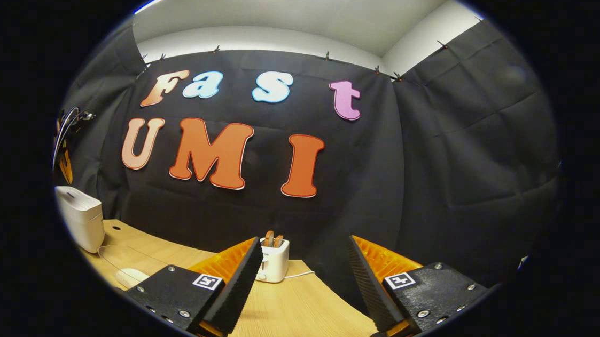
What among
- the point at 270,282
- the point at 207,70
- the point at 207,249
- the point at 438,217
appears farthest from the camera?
the point at 207,70

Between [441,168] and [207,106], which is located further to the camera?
[207,106]

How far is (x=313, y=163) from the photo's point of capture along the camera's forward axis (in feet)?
2.443

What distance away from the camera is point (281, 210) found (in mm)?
703

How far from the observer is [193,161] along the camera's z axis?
2.044ft

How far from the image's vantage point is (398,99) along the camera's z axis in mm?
918

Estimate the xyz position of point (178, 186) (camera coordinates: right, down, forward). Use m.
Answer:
(-0.533, 0.095, 0.606)

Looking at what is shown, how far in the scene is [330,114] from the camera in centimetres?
80.9

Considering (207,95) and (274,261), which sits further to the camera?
(207,95)

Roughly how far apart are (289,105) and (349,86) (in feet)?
1.362

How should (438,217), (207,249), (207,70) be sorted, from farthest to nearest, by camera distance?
(207,70) → (207,249) → (438,217)

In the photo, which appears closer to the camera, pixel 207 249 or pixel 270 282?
pixel 270 282

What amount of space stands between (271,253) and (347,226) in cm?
38.7

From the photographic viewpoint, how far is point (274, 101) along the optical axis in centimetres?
75.4

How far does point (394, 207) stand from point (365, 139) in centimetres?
42.1

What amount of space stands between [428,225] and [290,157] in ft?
2.379

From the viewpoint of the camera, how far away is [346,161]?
0.782 meters

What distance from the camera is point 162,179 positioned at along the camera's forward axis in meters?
0.592

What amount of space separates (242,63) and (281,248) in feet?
3.612

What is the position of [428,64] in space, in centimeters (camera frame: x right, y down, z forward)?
(86.8, -79.1, 68.9)

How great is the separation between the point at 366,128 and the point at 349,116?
0.382ft

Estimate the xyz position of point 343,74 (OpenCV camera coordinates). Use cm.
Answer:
(27.6, -67.4, 90.7)

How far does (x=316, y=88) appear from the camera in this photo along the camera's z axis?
32.61 inches
